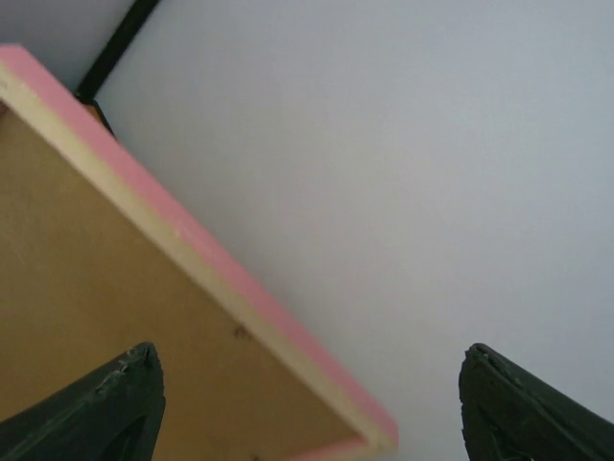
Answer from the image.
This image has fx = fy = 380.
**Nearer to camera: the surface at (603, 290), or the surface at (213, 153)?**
The surface at (603, 290).

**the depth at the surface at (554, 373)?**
~20.6 inches.

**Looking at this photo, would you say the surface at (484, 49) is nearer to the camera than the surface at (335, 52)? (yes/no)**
Yes.

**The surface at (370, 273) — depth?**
~25.1 inches.

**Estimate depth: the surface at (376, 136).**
~23.9 inches.

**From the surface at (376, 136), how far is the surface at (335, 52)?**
~6.4 inches.

